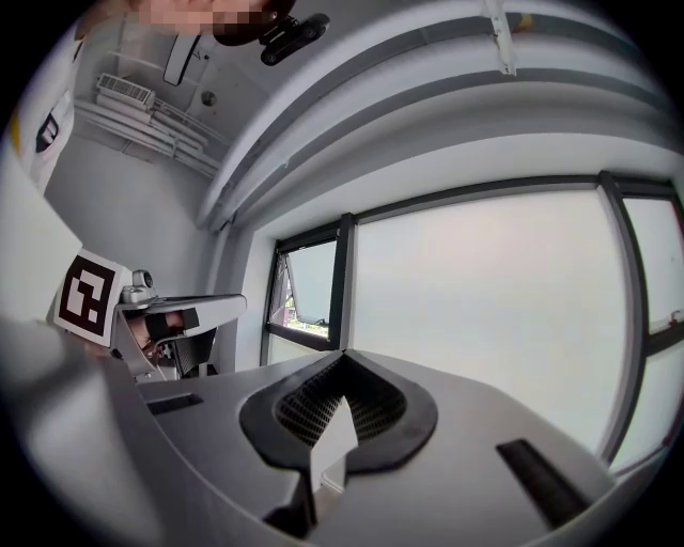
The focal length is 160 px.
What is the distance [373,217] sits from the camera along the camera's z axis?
101.4 cm

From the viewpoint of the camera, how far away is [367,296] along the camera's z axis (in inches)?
37.49

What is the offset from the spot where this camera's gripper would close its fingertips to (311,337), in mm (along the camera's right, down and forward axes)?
(-230, 402, 963)

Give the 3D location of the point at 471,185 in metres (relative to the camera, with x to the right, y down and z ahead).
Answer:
(0.659, -0.453, 0.654)

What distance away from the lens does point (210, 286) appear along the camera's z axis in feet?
4.90

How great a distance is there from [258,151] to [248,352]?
253.5 centimetres

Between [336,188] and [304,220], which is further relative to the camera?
[304,220]

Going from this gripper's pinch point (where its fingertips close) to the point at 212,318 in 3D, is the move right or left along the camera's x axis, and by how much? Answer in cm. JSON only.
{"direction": "left", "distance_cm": 11.9}

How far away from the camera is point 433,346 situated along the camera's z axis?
0.68 meters

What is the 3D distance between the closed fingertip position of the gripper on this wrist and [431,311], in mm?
760

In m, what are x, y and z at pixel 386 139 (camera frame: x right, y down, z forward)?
(0.212, -0.690, 0.686)

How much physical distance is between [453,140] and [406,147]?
20.9cm

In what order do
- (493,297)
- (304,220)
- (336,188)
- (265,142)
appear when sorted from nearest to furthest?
1. (493,297)
2. (336,188)
3. (304,220)
4. (265,142)

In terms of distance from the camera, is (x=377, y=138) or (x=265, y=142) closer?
(x=377, y=138)

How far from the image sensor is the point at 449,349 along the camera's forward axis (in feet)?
2.06

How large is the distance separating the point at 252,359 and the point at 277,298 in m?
0.63

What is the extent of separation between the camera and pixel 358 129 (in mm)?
677

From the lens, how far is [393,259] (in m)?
0.90

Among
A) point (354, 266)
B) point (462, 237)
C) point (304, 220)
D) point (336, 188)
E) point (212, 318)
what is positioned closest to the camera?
point (212, 318)

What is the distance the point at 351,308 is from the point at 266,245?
3.613 ft

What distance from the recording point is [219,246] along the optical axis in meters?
1.59

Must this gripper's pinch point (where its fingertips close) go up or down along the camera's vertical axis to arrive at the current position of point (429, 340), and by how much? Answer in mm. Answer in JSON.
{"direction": "down", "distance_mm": 277}

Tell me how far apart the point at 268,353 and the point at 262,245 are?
3.483 ft

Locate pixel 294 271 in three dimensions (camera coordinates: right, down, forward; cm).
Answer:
(-52.7, -0.2, 162.3)

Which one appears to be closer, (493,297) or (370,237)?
(493,297)

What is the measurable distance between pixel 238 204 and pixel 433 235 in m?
1.55

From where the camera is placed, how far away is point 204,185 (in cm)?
167.7
